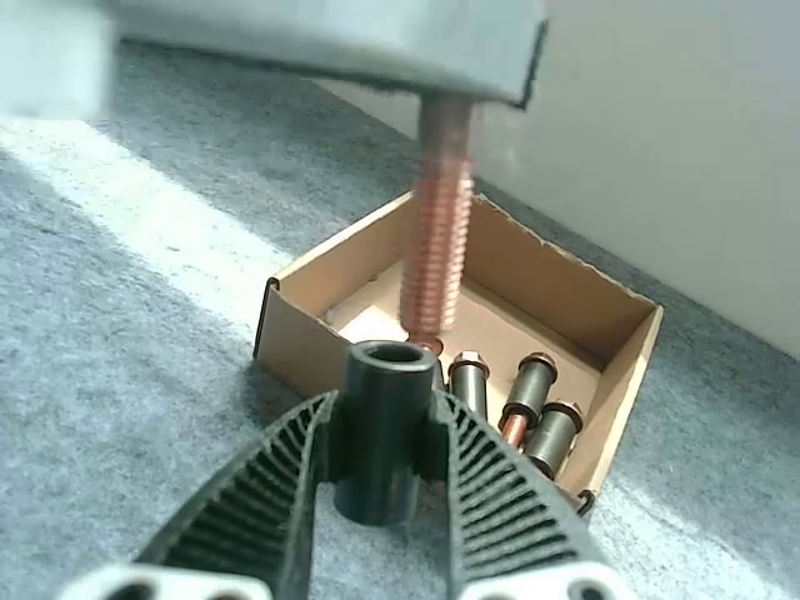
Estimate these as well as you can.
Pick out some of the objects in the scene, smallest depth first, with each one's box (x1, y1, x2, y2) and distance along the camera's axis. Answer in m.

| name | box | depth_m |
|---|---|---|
| copper threaded bolt | [502, 414, 528, 449] | 0.267 |
| cardboard box | [254, 195, 662, 499] | 0.352 |

